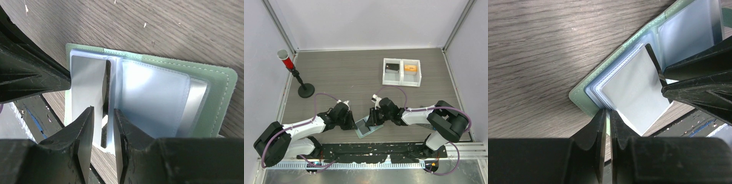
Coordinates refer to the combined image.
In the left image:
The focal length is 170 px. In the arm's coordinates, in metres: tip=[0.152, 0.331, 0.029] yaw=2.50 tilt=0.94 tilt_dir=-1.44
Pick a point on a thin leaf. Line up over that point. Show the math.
Thin leaf: pixel (90, 84)
Where the gripper would land: (107, 109)
Offset right in the picture: about -0.023 m
Offset up in the picture: about 0.020 m
Picture right, in the arm's axes = (cos(yaw), sin(yaw)) = (cos(2.50), sin(2.50)) = (-0.801, 0.598)
Picture up, in the arm's axes = (-sin(yaw), cos(yaw)) = (-0.598, -0.801)
Move = offset right * picture right + offset up * picture up = -0.023 * (-0.801, 0.598) + 0.020 * (-0.598, -0.801) = (0.006, -0.030) m
Goal = tip + move = (0.152, 0.331) + (0.006, -0.030) = (0.158, 0.301) m
Distance to move = sqrt(0.006^2 + (-0.030)^2) = 0.031 m
Lined up before the move (within 0.02 m)? 0.031 >= 0.02, so no
